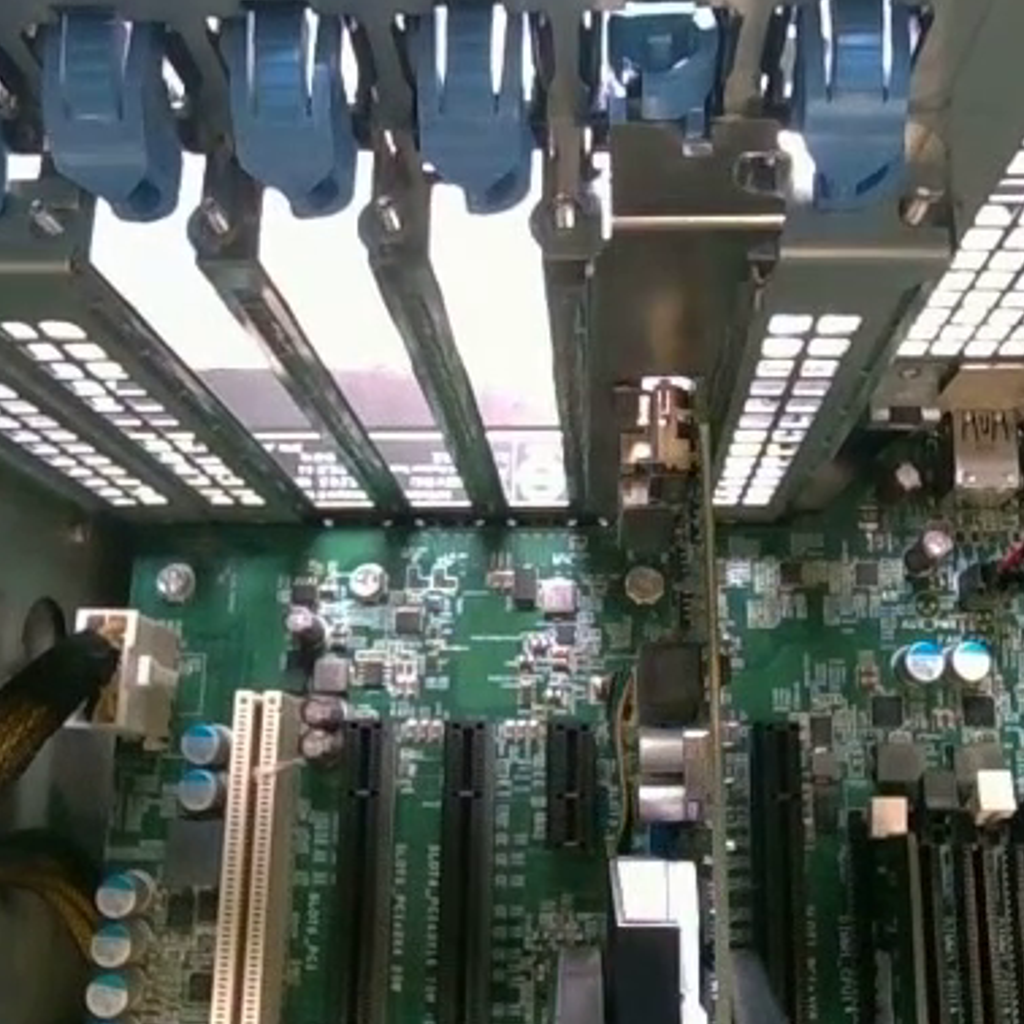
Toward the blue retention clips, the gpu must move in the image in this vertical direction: up.
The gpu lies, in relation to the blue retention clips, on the right side of it in the image.
